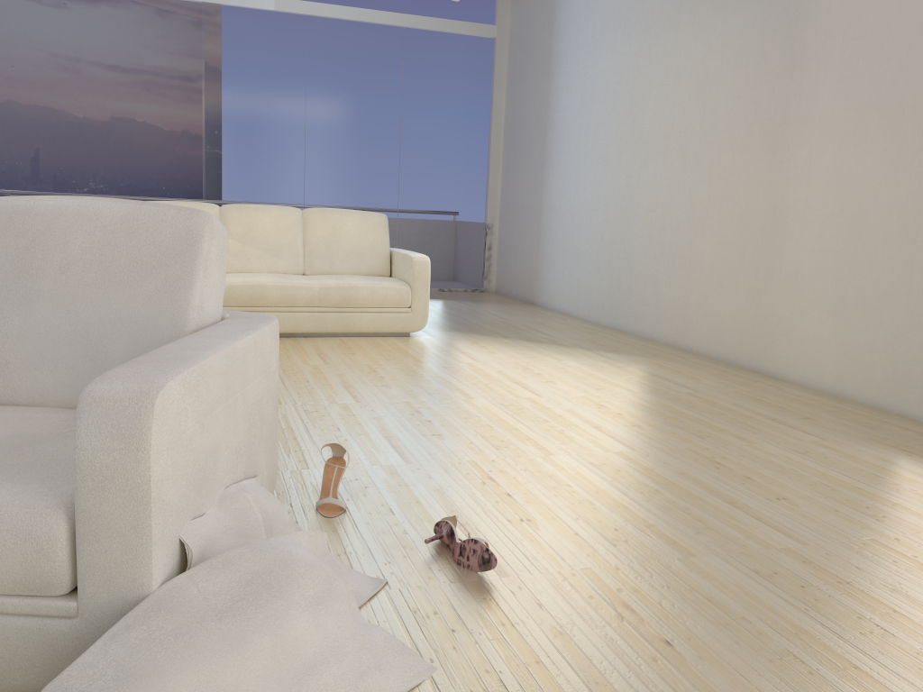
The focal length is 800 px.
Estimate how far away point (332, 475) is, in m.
2.325
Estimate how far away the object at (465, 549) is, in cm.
202.6
